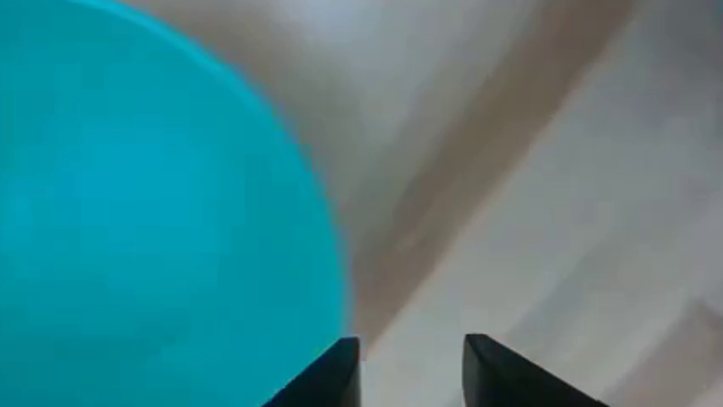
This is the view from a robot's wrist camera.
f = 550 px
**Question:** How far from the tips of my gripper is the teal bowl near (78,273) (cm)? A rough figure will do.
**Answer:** 14 centimeters

